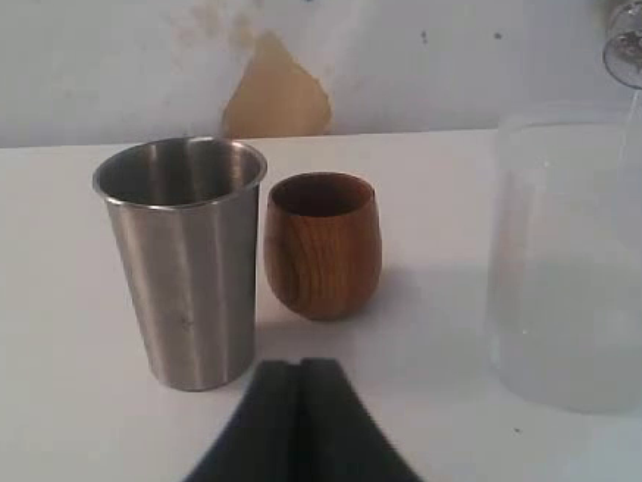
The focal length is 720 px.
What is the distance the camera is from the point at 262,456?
86mm

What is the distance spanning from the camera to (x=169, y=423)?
1.273ft

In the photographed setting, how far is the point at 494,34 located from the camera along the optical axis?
2.346 ft

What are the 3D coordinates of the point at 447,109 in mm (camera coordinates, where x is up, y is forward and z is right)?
(138, 759, 132)

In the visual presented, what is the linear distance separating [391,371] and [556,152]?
0.155m

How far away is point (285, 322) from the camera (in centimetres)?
46.6

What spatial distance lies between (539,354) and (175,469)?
0.196m

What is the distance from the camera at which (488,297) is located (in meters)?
0.489

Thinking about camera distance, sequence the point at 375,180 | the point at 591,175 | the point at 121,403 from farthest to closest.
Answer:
the point at 375,180
the point at 121,403
the point at 591,175

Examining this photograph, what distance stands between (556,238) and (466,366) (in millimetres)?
115

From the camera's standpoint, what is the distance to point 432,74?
2.409 ft

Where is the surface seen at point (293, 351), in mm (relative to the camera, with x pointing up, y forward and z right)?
(-67, 441, -17)

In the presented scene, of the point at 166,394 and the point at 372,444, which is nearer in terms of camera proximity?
the point at 372,444

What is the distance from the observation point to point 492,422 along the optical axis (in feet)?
1.278

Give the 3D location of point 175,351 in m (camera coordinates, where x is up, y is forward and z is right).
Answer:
(-0.060, 0.390, -0.078)

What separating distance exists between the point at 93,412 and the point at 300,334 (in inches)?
5.17

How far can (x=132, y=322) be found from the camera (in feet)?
1.525

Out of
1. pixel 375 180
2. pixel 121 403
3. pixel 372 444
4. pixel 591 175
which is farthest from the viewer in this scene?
pixel 375 180

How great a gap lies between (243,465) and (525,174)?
28.3 cm

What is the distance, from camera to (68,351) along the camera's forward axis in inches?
17.30

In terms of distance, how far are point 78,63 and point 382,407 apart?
0.482 m

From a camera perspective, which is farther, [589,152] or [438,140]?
[438,140]

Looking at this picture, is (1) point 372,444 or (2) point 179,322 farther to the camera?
(2) point 179,322
